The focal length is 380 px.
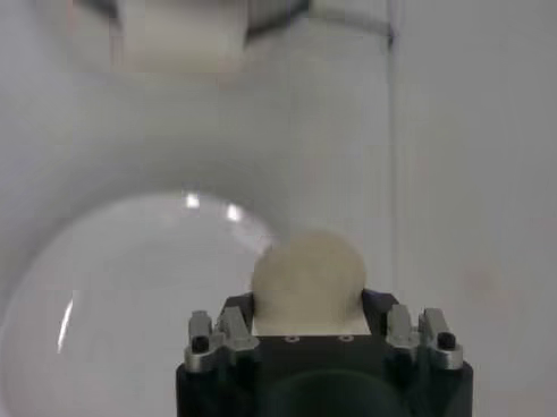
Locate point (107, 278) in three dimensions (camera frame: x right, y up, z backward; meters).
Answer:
(-0.181, -0.074, -0.401)

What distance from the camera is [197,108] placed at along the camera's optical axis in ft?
1.485

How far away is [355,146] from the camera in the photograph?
53.6cm

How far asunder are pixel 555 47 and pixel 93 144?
1.603ft

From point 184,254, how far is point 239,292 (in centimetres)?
8.2

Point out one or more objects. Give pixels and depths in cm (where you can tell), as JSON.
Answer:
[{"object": "baozi", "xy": [307, 280]}, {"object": "plate", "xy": [119, 306], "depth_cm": 40.5}]

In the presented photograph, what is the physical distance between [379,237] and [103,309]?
0.370 metres

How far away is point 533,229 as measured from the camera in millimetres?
369

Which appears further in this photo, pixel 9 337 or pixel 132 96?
pixel 132 96

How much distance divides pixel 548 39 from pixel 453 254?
25.5cm

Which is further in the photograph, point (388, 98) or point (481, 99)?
point (388, 98)

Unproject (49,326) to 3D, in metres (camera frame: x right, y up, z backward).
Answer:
(-0.227, -0.118, -0.375)

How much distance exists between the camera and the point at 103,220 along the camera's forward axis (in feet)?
1.276

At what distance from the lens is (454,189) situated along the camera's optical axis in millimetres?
464

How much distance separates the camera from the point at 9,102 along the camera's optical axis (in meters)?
0.381

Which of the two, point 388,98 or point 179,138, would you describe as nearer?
point 179,138

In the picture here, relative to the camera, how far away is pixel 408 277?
1.765ft

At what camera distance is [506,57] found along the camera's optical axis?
0.410 m
